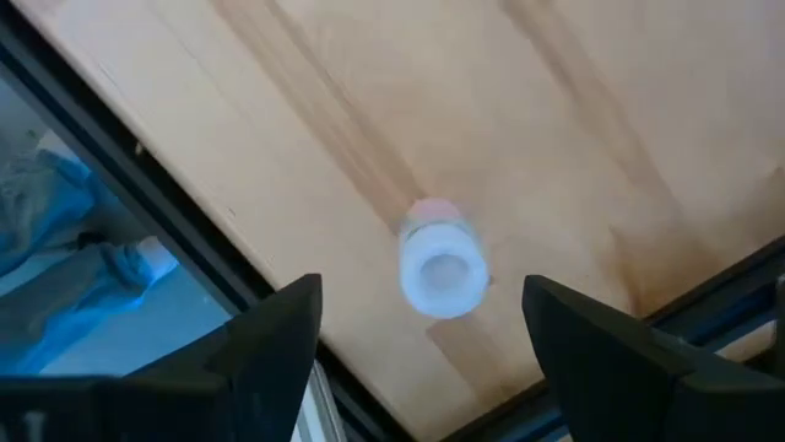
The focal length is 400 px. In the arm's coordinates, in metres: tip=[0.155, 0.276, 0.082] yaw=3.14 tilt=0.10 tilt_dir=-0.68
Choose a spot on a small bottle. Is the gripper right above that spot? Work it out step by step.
Small bottle: at (438, 267)
Spot straight below the gripper: (425, 239)
Error right in the picture ≈ 0.005 m
Error up in the picture ≈ -0.009 m
Picture right, in the arm's axes = (cos(yaw), sin(yaw)) = (cos(3.14), sin(3.14)) = (-1.000, 0.002)
Picture up, in the arm's axes = (-sin(yaw), cos(yaw)) = (-0.002, -1.000)
Move = error right × picture right + error up × picture up = 0.005 × (-1.000, 0.002) + (-0.009) × (-0.002, -1.000) = (-0.005, 0.009) m
New position = tip + move = (0.155, 0.276) + (-0.005, 0.009) = (0.150, 0.285) m
Distance to move = √((-0.005)² + 0.009²) = 0.010 m
Lined up (within 0.02 m)? 0.010 < 0.02, so yes
